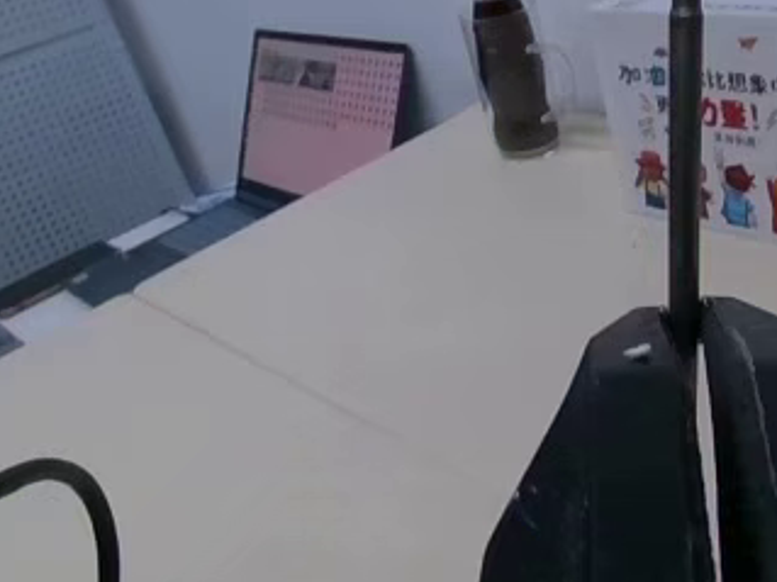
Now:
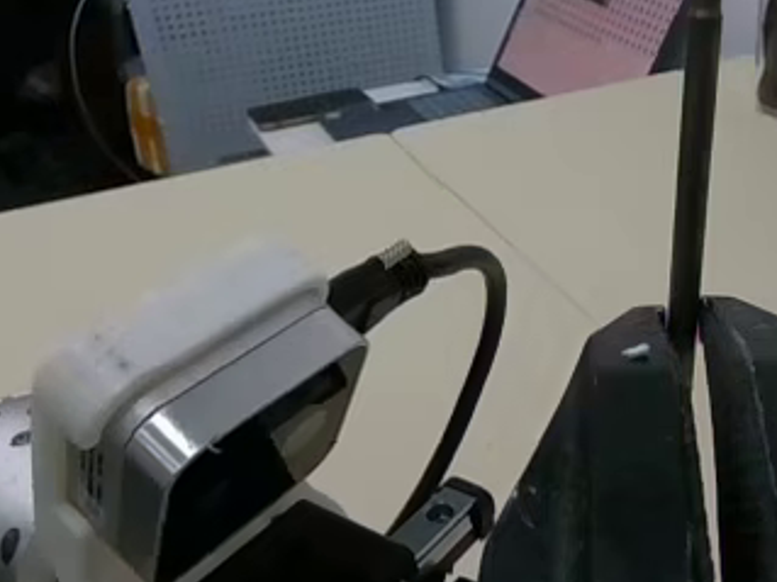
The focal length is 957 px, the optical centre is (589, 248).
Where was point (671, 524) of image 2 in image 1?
on the gripper
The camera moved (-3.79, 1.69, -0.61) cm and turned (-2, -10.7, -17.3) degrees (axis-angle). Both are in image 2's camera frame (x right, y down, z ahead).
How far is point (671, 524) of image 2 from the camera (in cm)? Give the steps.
Match in image 1: it moves with the camera, so can't triangulate
Depth: about 6.4 cm
